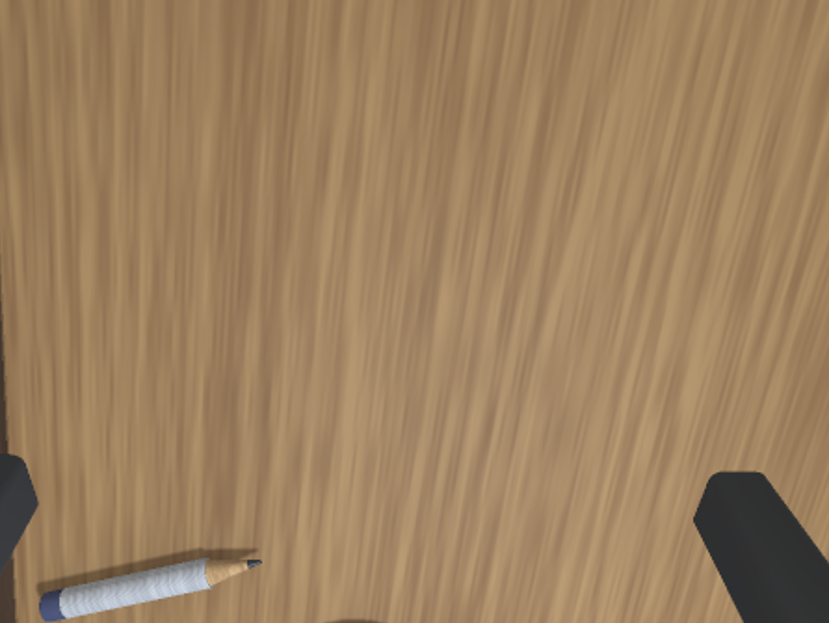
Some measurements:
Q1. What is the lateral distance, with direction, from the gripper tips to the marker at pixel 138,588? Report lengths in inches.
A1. Left: 4.7in.

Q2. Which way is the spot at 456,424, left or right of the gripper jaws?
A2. Right.

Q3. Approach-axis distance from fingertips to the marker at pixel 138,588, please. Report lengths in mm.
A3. ~156mm.

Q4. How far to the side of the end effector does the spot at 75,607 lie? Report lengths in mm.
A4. Left: 153mm.

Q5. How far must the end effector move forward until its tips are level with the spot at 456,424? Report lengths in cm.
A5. ~19.9cm.

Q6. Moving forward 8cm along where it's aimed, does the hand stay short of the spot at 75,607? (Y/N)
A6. Y.

